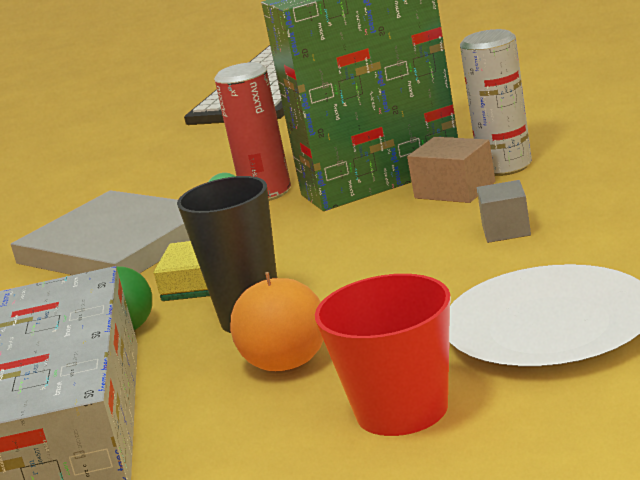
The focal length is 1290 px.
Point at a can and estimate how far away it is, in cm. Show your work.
Pixel: (253, 125)
Edge pixels: (228, 138), (278, 127)
Apparent size = sqrt((278 - 228)^2 + (138 - 127)^2) = 51 px
True size ≈ 5.1 cm
Depth = focal length * true size / apparent size = 1290 * 5.1 / 51 = 129.0 cm
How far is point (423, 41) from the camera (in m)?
1.24
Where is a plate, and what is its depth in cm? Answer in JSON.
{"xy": [547, 315], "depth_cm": 96.9}
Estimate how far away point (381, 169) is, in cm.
126.4
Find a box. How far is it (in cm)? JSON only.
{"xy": [105, 235], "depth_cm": 124.2}
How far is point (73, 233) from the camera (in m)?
1.26
